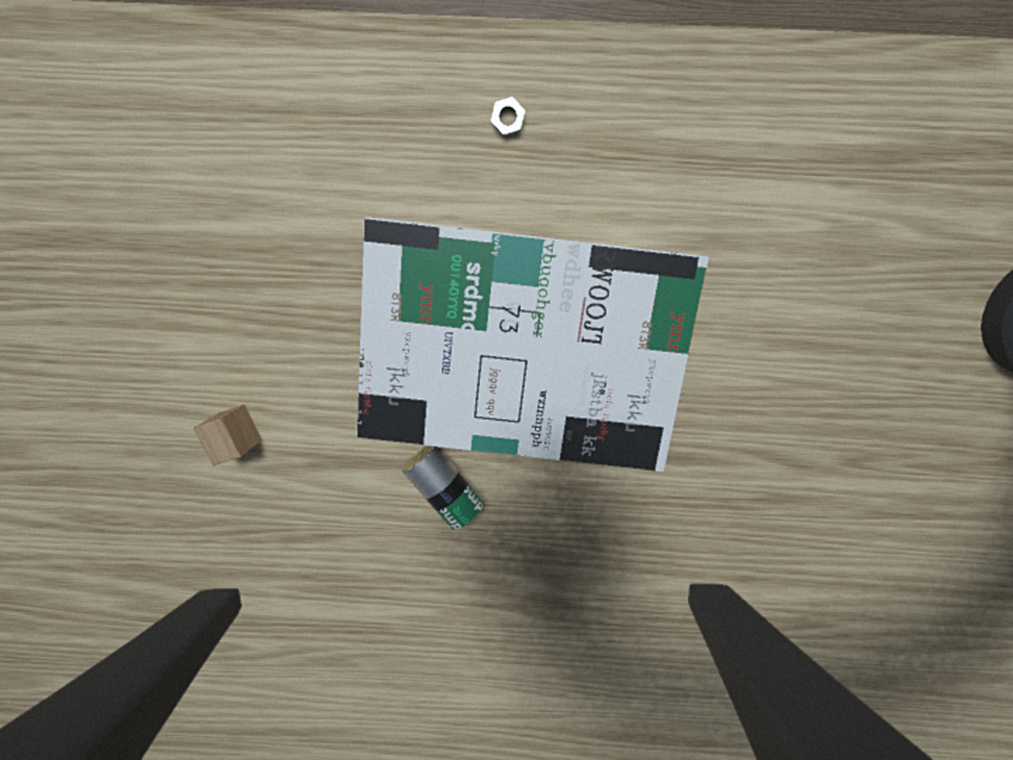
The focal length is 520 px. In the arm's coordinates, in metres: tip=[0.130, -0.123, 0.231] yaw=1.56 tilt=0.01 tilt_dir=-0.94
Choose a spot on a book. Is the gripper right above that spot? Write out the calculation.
Book: pixel (524, 344)
Where the gripper would land: (503, 329)
Gap right in the image ≈ 0.014 m
Gap up in the image ≈ -0.011 m
Image right, in the arm's axes = (cos(yaw), sin(yaw)) = (cos(1.56), sin(1.56)) = (0.011, 1.000)
Image up, in the arm's axes = (-sin(yaw), cos(yaw)) = (-1.000, 0.011)
Move = gap right × image right + gap up × image up = 0.014 × (0.011, 1.000) + (-0.011) × (-1.000, 0.011) = (0.011, 0.014) m
Target = tip + move = (0.130, -0.123) + (0.011, 0.014) = (0.141, -0.109) m
Distance to move = √(0.011² + 0.014²) = 0.018 m
Lined up (within 0.02 m)? 0.018 < 0.02, so yes
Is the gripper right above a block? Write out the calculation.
Block: pixel (228, 435)
Where the gripper would land: (503, 329)
Gap right in the image ≈ -0.200 m
Gap up in the image ≈ -0.072 m
Image right, in the arm's axes = (cos(yaw), sin(yaw)) = (cos(1.56), sin(1.56)) = (0.011, 1.000)
Image up, in the arm's axes = (-sin(yaw), cos(yaw)) = (-1.000, 0.011)
Move = gap right × image right + gap up × image up = -0.200 × (0.011, 1.000) + (-0.072) × (-1.000, 0.011) = (0.070, -0.201) m
Target = tip + move = (0.130, -0.123) + (0.070, -0.201) = (0.200, -0.324) m
Distance to move = √(0.070² + (-0.201)²) = 0.213 m
Lined up (within 0.02 m)? 0.213 ≥ 0.02, so no
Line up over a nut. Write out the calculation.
Nut: pixel (501, 109)
Where the gripper would land: (503, 329)
Gap right in the image ≈ 0.001 m
Gap up in the image ≈ 0.141 m
Image right, in the arm's axes = (cos(yaw), sin(yaw)) = (cos(1.56), sin(1.56)) = (0.011, 1.000)
Image up, in the arm's axes = (-sin(yaw), cos(yaw)) = (-1.000, 0.011)
Move = gap right × image right + gap up × image up = 0.001 × (0.011, 1.000) + 0.141 × (-1.000, 0.011) = (-0.141, 0.003) m
Target = tip + move = (0.130, -0.123) + (-0.141, 0.003) = (-0.011, -0.120) m
Distance to move = √((-0.141)² + 0.003²) = 0.141 m
Lined up before moving (within 0.02 m)? 0.141 ≥ 0.02, so no
